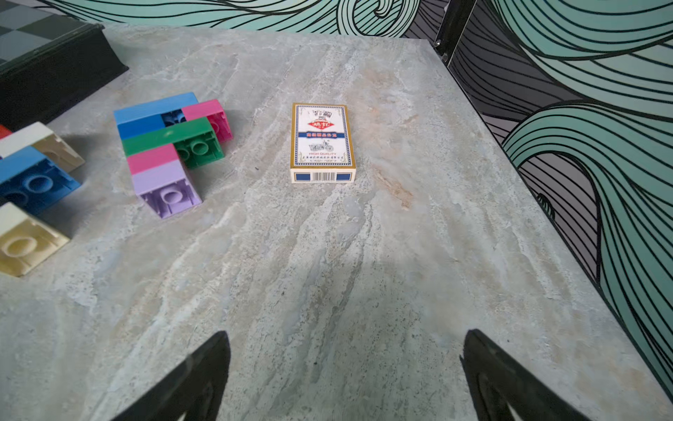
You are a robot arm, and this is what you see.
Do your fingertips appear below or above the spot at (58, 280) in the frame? below
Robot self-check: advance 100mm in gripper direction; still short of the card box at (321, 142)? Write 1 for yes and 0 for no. 1
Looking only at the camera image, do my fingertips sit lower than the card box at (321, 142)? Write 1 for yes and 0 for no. 1
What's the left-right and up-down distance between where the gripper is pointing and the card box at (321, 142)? left by 21mm, up by 40mm
